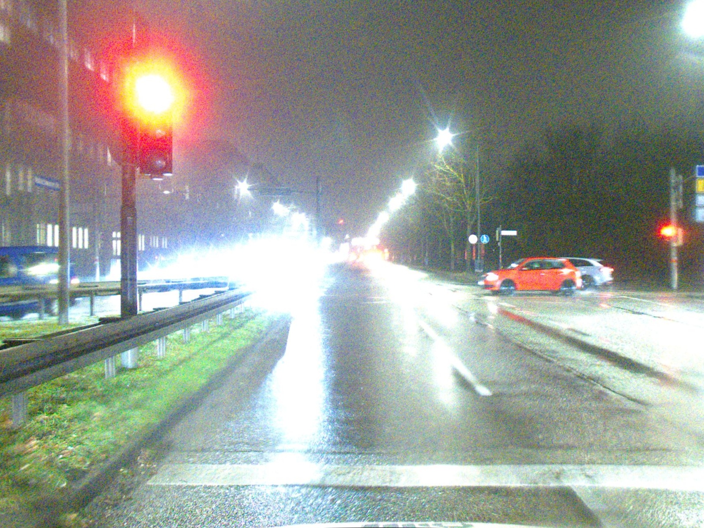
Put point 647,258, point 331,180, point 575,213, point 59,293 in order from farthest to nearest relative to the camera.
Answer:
point 575,213 → point 647,258 → point 331,180 → point 59,293

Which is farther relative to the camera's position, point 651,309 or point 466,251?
point 466,251

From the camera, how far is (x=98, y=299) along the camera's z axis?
15868 mm

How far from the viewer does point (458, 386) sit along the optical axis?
8714mm

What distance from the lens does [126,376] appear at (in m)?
7.71

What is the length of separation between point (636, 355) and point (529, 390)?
3946 millimetres

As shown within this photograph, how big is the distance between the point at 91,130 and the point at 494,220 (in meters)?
37.0

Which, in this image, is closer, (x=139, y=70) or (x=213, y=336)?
(x=139, y=70)

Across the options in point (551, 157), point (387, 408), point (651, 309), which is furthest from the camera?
point (551, 157)

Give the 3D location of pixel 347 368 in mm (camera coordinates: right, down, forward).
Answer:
(-60, 1433, 10245)

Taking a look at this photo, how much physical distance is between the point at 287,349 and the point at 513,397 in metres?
5.14

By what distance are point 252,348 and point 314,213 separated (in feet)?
103

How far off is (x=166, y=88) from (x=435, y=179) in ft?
162

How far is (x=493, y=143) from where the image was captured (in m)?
55.1

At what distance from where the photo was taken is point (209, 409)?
7.38m

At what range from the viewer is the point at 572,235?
6356cm

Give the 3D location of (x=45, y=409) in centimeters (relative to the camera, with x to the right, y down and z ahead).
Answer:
(-261, 118, 619)

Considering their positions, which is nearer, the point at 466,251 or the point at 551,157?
the point at 466,251

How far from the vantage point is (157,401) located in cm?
664

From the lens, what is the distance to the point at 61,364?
17.7ft

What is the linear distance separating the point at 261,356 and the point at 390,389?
3.13 m

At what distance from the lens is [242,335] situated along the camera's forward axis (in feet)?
40.0

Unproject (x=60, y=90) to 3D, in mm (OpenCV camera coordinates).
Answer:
(-5268, -2995, 13079)
